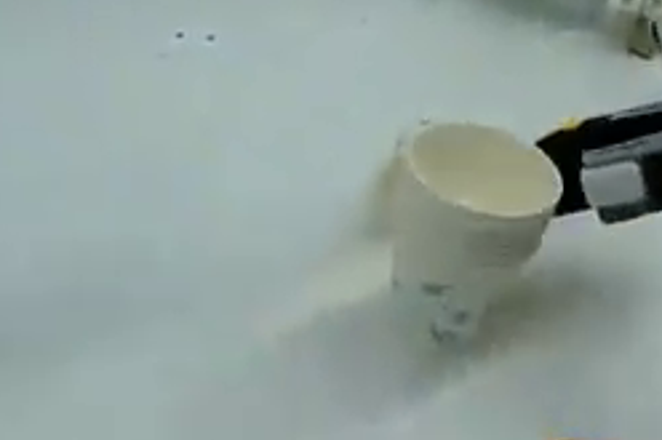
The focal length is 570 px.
If someone looks at a mirrored copy of this photo, which side, left or right, should they search for the cup?
left
To protect a centred gripper from the cup, on which side should a bumper pad go, right or left?
right
